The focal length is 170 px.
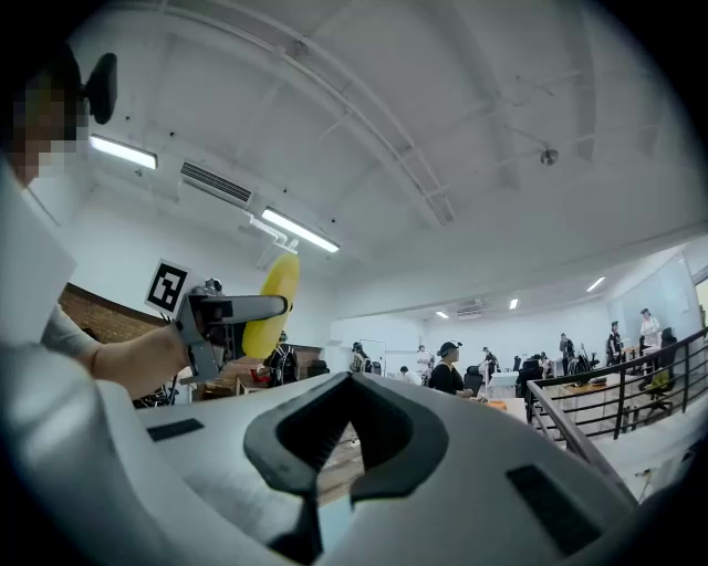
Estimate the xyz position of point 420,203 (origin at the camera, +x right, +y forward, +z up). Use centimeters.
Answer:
(96.2, 211.9, 122.6)

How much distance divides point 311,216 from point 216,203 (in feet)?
4.50

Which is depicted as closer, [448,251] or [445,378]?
[445,378]

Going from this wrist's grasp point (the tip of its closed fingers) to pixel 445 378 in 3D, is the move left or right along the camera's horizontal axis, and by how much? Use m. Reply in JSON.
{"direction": "right", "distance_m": 1.026}

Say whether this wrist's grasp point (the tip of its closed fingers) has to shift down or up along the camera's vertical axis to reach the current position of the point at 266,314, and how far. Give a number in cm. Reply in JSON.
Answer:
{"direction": "up", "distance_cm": 2.4}

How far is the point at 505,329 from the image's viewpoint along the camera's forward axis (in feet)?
14.66

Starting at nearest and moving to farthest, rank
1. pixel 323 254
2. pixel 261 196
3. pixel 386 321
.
1. pixel 261 196
2. pixel 323 254
3. pixel 386 321

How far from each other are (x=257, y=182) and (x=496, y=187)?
3.45 m

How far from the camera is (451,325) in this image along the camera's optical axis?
5499 mm

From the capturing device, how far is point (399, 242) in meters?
3.01

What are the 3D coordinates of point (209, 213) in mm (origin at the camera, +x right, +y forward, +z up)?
(-1806, 1600, 959)

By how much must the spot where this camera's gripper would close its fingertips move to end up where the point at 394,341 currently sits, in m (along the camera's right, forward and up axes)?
(1.368, 5.200, -1.646)

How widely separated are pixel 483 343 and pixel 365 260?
528.7 centimetres

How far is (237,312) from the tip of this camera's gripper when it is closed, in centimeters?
14.5

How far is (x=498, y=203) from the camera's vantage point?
6.038 feet

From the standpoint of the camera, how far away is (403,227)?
8.917 ft

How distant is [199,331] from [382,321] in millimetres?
5133

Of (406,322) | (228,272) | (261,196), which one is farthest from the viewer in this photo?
(406,322)

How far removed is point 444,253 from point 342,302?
2.37 metres

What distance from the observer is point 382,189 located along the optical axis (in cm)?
205.9

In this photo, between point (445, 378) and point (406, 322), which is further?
point (406, 322)

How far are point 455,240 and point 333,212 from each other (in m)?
1.95

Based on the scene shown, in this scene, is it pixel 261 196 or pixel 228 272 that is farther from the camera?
pixel 228 272

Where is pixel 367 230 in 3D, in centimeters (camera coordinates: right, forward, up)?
(25.6, 283.9, 105.3)

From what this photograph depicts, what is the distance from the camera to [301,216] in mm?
2453

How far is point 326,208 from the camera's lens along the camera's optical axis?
239.6 cm

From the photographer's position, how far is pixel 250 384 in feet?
6.83
